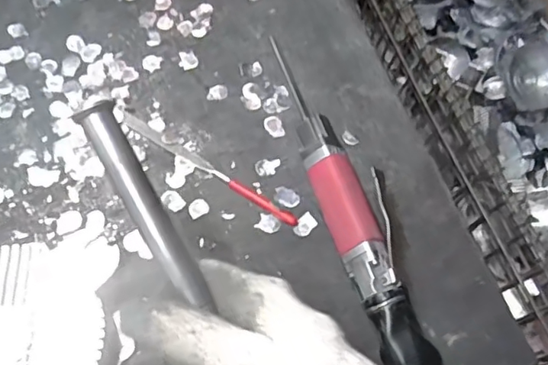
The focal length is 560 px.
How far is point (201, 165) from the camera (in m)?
0.430
